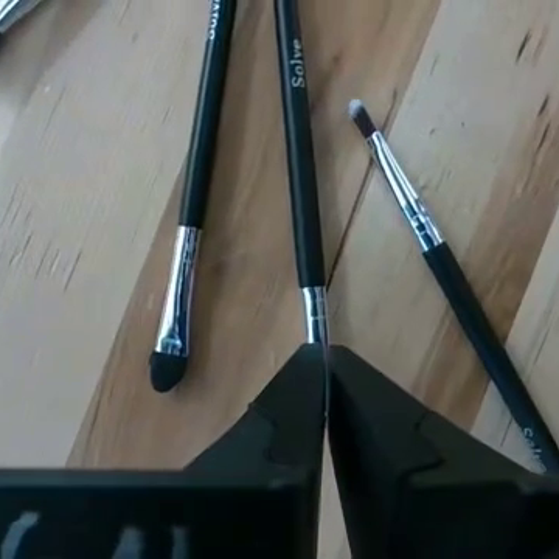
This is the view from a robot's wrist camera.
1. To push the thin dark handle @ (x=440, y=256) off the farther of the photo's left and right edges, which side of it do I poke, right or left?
right
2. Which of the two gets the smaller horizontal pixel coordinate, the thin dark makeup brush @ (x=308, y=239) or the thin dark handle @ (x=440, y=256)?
the thin dark makeup brush
